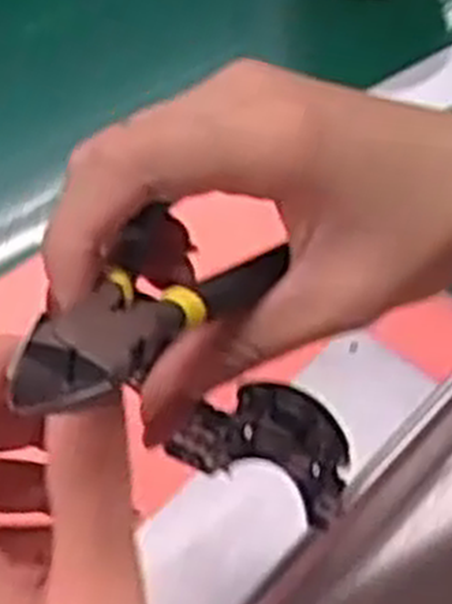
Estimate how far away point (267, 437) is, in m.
0.310
